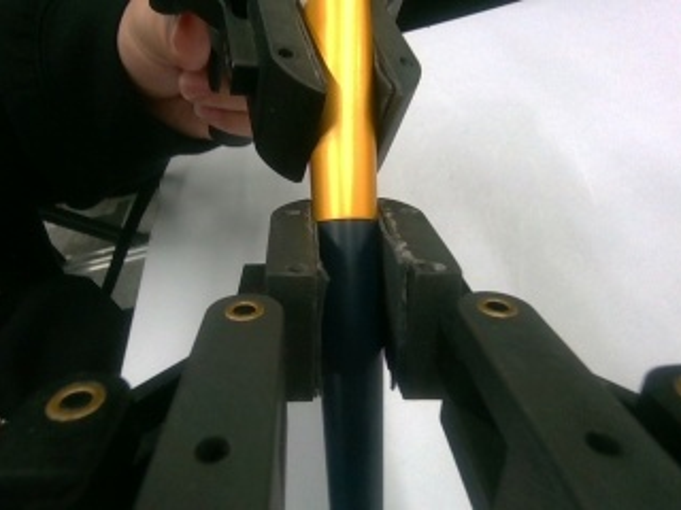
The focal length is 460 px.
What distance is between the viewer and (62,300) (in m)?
0.294

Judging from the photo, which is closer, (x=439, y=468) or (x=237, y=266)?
(x=439, y=468)

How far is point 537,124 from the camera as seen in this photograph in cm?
30.5

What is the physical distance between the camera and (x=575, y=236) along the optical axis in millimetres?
238

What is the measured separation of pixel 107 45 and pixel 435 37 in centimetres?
29.0

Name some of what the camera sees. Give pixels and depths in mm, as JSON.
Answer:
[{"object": "dark handle", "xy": [350, 309], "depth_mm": 91}]

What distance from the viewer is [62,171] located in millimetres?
280

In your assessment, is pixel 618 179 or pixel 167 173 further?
pixel 167 173

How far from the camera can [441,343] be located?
7.8cm

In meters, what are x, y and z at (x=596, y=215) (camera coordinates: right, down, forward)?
(0.130, -0.020, 0.244)

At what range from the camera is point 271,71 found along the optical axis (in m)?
0.082

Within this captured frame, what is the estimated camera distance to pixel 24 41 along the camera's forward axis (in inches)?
9.11

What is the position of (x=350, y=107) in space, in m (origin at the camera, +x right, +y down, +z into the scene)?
(0.002, -0.027, 0.084)

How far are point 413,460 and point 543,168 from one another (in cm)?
18.4

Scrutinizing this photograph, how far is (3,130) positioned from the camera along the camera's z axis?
260mm

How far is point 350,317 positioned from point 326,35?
0.054m

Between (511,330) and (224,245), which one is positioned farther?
(224,245)

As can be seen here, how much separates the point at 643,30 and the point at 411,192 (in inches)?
9.09
